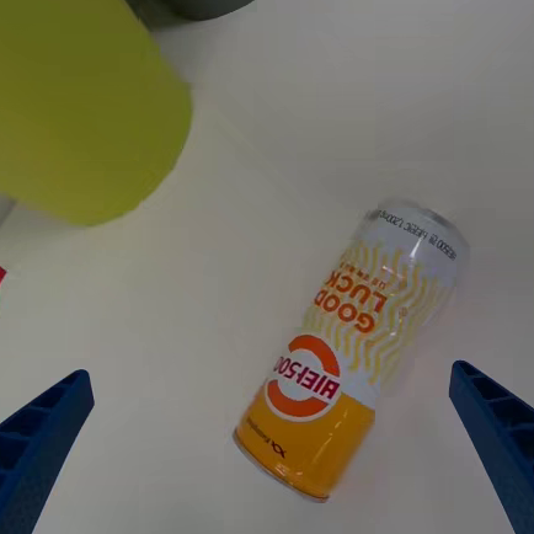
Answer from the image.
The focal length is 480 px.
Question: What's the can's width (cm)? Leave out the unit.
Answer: 5

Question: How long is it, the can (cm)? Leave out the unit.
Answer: 13

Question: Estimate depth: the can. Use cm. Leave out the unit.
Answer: 21

